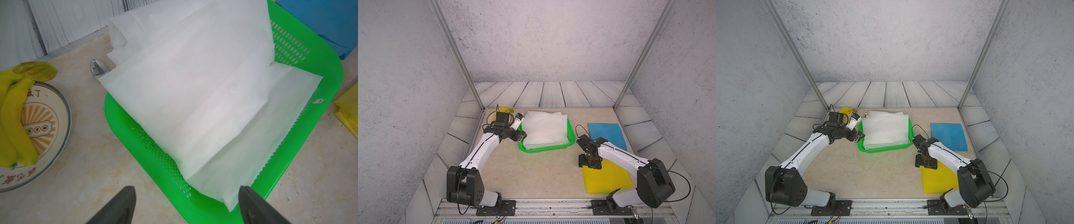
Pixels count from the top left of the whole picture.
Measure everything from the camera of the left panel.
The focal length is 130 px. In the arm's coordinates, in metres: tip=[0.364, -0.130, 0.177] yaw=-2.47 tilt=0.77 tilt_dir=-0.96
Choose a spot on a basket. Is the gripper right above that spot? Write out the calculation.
Basket: at (126, 132)
Going straight down, the gripper lands at: (180, 175)
Error right in the picture ~ -0.074 m
Error up in the picture ~ 0.055 m
Picture right, in the arm's axes = (cos(yaw), sin(yaw)) = (cos(-2.47), sin(-2.47)) = (-0.783, -0.622)
Picture up, in the arm's axes = (-sin(yaw), cos(yaw)) = (0.622, -0.783)
Move = error right * picture right + error up * picture up = -0.074 * (-0.783, -0.622) + 0.055 * (0.622, -0.783) = (0.092, 0.003) m
New position = tip + move = (0.364, -0.130) + (0.092, 0.003) = (0.456, -0.127) m
Length of the move = sqrt(0.092**2 + 0.003**2) = 0.092 m
Lined up (within 0.02 m)? 0.092 >= 0.02, so no
